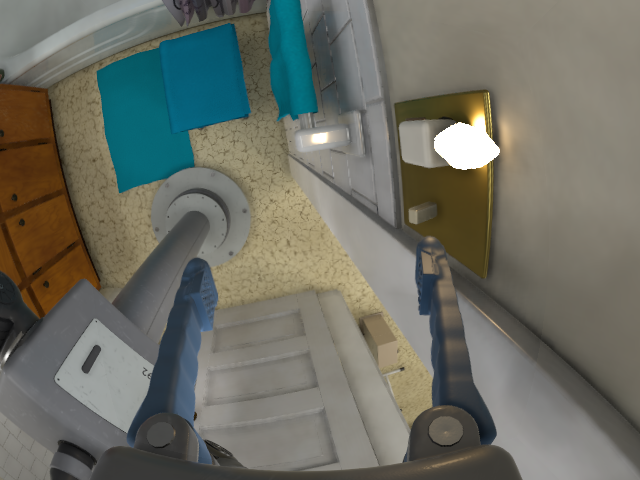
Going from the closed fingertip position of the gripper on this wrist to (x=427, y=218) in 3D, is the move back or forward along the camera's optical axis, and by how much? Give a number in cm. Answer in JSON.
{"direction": "forward", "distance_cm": 2.4}

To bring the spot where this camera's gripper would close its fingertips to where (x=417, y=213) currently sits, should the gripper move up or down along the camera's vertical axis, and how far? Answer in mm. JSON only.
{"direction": "up", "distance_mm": 37}

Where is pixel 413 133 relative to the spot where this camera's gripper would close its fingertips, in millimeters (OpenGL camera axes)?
(61, 82, 15)

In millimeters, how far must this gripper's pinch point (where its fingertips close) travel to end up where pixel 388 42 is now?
207

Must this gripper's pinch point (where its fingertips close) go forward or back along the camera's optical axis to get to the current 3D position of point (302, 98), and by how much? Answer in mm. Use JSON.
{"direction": "forward", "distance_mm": 132}

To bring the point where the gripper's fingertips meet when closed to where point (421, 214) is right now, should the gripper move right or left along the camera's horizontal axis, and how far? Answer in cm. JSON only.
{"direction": "right", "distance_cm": 7.6}

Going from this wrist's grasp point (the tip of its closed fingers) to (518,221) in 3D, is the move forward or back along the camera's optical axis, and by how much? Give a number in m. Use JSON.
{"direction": "back", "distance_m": 0.045}

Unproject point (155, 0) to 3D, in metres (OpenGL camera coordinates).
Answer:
(-0.635, 0.925, -0.725)

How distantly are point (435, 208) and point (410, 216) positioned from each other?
0.022m

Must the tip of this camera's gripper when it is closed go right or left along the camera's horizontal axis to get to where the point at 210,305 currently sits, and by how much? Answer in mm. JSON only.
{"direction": "left", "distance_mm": 57}

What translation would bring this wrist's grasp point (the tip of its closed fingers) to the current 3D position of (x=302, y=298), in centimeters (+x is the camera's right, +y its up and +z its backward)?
(-9.5, -31.4, -145.7)

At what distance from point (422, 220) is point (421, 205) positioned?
0.011 m

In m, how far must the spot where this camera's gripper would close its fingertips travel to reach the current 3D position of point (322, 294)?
1.568

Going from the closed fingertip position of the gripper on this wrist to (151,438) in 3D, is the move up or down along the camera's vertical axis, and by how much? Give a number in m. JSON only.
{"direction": "down", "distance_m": 0.036}

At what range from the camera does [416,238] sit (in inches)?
10.42

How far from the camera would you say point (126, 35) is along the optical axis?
90.7 centimetres

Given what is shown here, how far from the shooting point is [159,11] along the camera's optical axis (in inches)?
31.93

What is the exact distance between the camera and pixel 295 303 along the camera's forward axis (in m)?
1.595

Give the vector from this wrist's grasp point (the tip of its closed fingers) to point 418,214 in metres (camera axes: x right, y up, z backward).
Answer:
(0.073, 0.036, -0.018)
